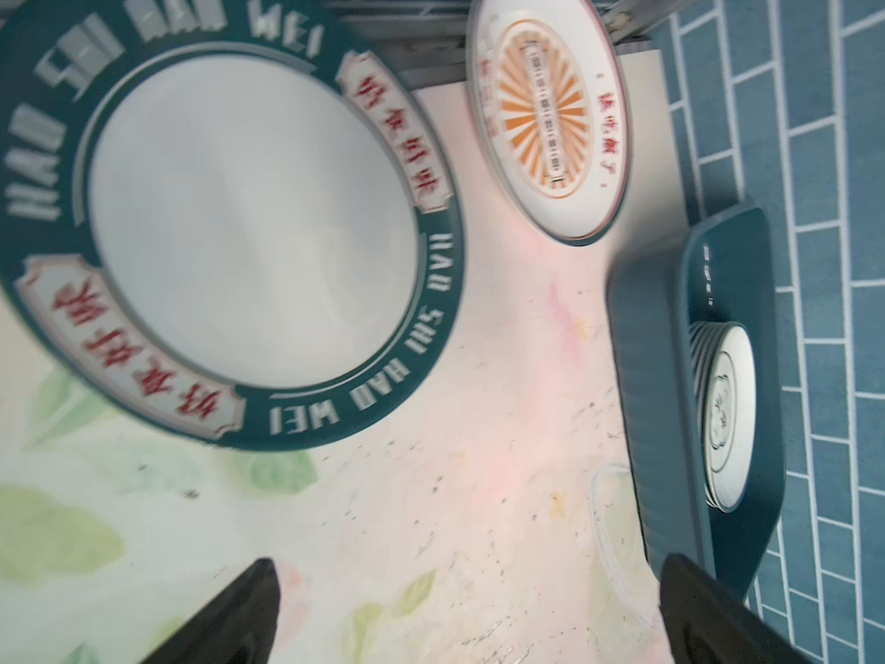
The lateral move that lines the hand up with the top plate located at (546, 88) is 6.1 cm right.
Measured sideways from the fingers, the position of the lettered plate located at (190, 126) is 10.5 cm left.
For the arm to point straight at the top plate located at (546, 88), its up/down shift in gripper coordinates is 11.9 cm up.
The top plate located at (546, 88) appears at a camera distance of 28.2 cm.
